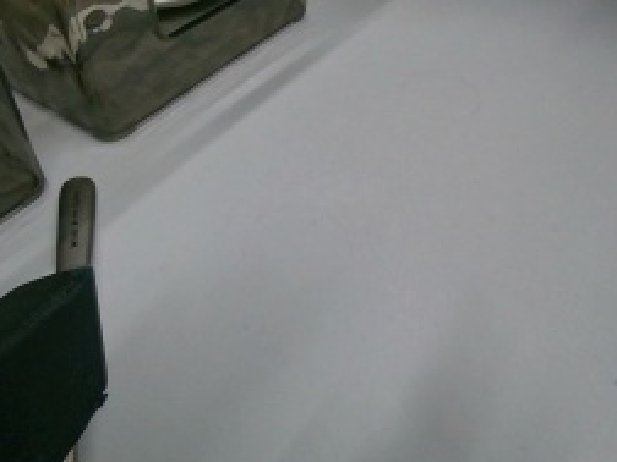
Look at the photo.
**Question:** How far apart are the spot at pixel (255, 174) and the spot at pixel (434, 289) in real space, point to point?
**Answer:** It comes to 3.4in.

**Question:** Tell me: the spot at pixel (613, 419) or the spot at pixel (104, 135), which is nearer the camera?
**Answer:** The spot at pixel (613, 419) is the nearer one.

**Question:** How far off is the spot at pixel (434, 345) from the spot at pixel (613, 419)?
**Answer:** I'd say 2.2in.

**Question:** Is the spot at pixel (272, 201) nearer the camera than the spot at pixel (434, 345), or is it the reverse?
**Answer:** Looks like the spot at pixel (434, 345).

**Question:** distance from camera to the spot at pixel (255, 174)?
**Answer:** 8.6in.

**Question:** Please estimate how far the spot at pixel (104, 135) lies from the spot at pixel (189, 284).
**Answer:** 3.4in

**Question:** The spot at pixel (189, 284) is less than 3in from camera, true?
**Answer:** Nope.

